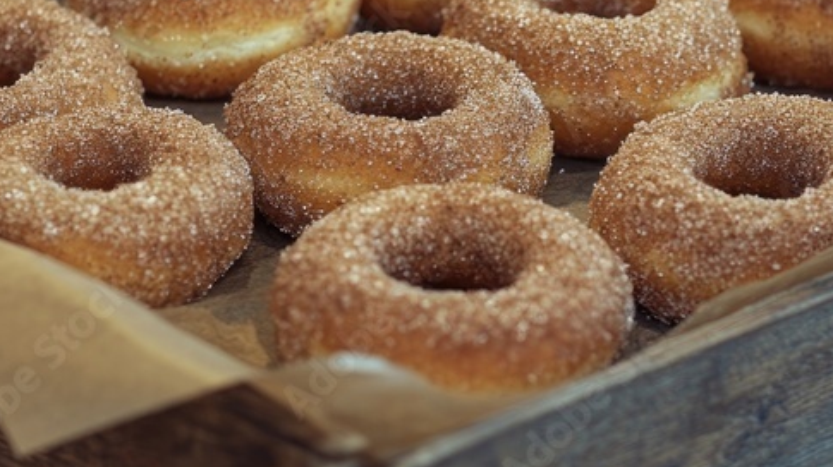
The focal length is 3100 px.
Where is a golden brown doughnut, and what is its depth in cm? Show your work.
Location: (456, 287)
Opposite edges: (277, 277), (631, 301)
Apparent span = sqrt((631 - 277)^2 + (301 - 277)^2) = 355 px
Real span ≈ 8.5 cm
Distance = focal length * real span / apparent span = 3100 * 8.5 / 355 = 74.2 cm
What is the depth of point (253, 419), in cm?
66.0
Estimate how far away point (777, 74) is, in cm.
93.8
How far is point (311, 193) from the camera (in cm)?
83.4
